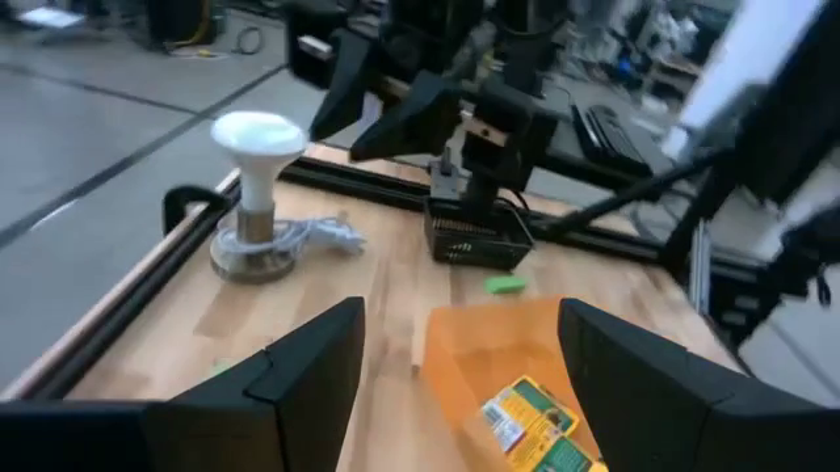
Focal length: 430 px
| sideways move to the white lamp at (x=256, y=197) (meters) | 0.192 left |
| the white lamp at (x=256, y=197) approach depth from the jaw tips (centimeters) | 34.8 |
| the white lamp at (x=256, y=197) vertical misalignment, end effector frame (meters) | 0.057 down |
